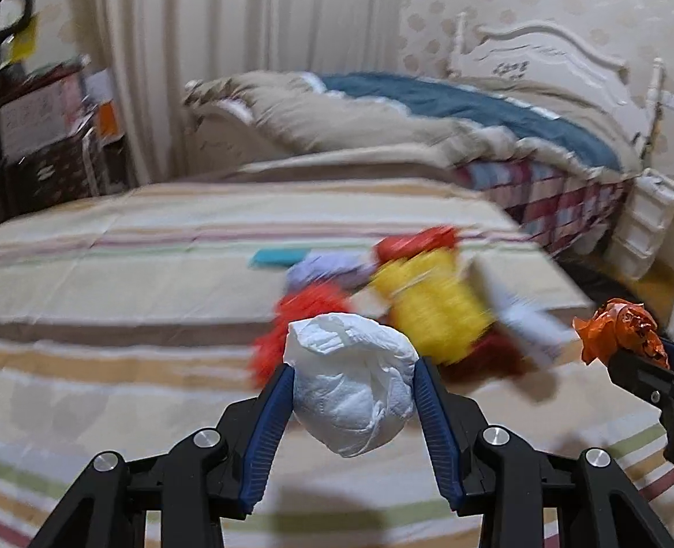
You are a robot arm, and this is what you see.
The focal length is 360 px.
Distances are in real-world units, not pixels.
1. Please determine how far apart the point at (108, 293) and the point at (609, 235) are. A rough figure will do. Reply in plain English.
My estimate is 84 in.
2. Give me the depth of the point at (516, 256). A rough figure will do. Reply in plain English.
13 in, roughly.
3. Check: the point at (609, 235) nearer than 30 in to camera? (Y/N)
N
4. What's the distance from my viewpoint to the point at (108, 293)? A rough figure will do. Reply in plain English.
Approximately 10 in.
